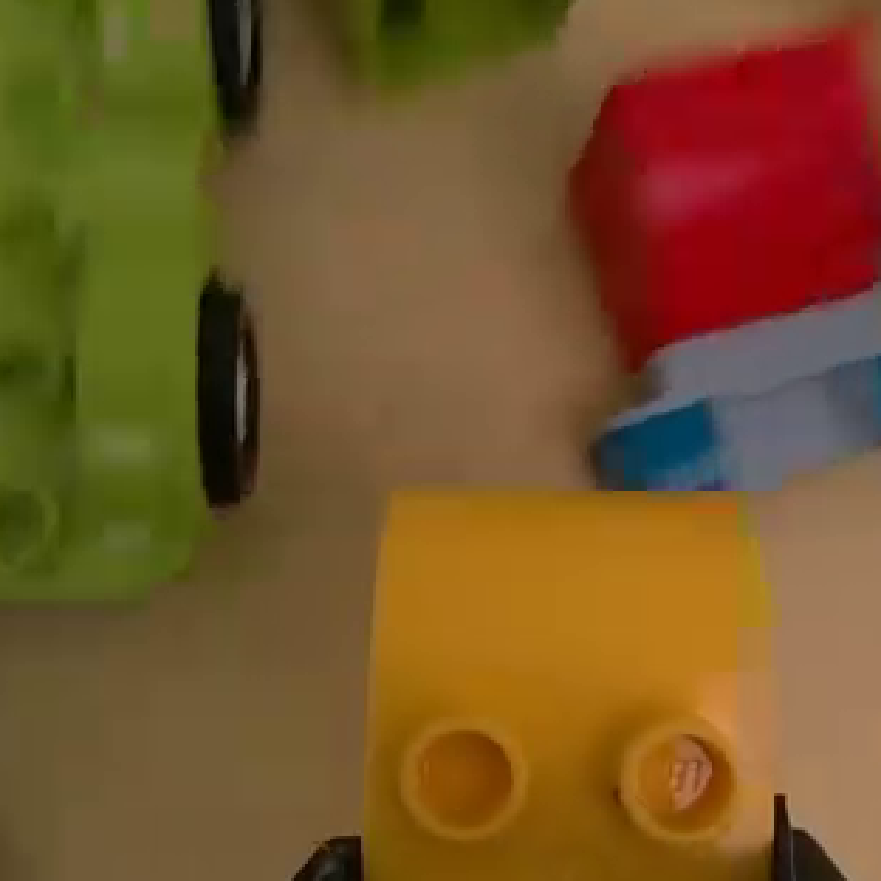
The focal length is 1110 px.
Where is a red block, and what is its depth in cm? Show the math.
Pixel: (732, 182)
Endpoints: (585, 239), (877, 144)
Apparent size = sqrt((877 - 585)^2 + (239 - 144)^2) = 307 px
Actual size: about 3.7 cm
Depth = focal length * actual size / apparent size = 1110 * 3.7 / 307 = 13.4 cm
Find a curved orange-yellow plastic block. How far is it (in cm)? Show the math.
Pixel: (571, 729)
Endpoints: (361, 830), (768, 833)
Apparent size = sqrt((768 - 361)^2 + (833 - 830)^2) = 407 px
Actual size: about 3.1 cm
Depth = focal length * actual size / apparent size = 1110 * 3.1 / 407 = 8.5 cm
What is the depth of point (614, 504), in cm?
9.9
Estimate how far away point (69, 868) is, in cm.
12.7
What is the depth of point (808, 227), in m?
0.125
